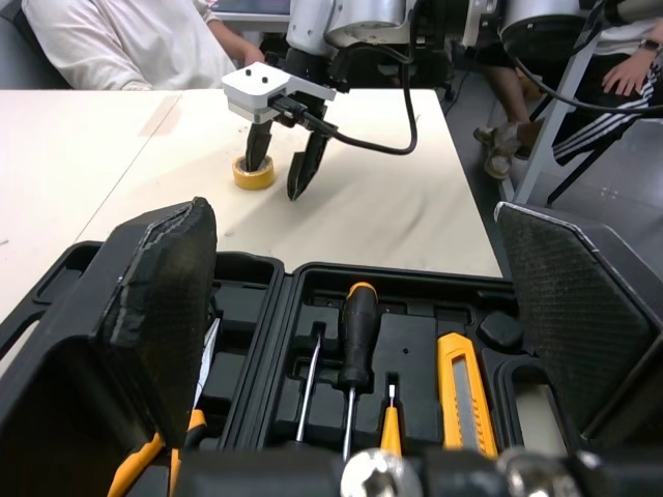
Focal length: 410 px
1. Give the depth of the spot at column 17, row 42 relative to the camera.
33.3 in
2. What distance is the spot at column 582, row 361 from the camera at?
2.7 in
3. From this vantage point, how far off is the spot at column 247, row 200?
18.4 in
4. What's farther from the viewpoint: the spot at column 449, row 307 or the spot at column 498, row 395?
the spot at column 449, row 307
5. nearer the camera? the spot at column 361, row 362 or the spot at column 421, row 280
the spot at column 361, row 362
